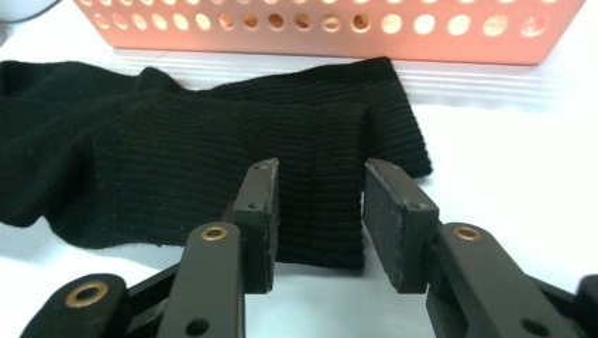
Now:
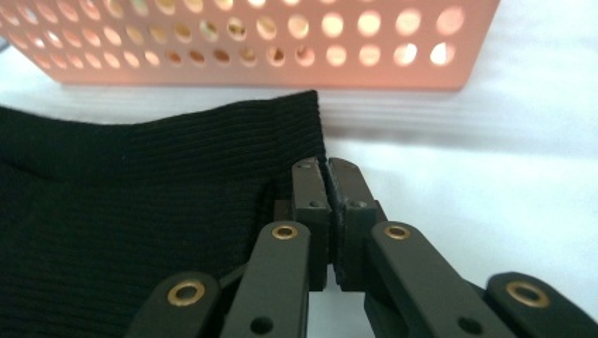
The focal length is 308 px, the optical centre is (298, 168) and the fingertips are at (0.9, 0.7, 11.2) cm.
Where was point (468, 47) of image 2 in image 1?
[560, 20]
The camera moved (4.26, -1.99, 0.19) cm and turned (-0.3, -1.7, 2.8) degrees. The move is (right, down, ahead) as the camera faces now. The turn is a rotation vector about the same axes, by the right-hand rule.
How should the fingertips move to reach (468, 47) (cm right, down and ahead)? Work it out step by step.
In image 1: (560, 20)
Lens distortion: small
With the camera's turn undone = (560, 20) rotated by (0.3, 1.7, -2.8) degrees = (569, 1)
Shift in x = 569 − 468 = 101 px
Pixels from centre = 569 − 298 = 271 px
Depth = (focal length × move right − pixels from centre × move ahead) / shift = (308 × 4.26 − 271 × 0.19) / 101 = (1312.08 − 51.49) / 101 = 1260.59 / 101 = 12.5 cm
Right of the camera = (x − centre x) × depth / focal length = (468 − 298) × 12.5 / 308 = 6.9 cm
Down from the camera = (y − centre y) × depth / focal length = (47 − 168) × 12.5 / 308 = -4.9 cm
From the fingertips = (right, down, depth) − fingertips = (6.9, -4.9, 12.5) − (0.9, 0.7, 11.2) = (6.0, -5.6, 1.3) cm
Between the fingers? no
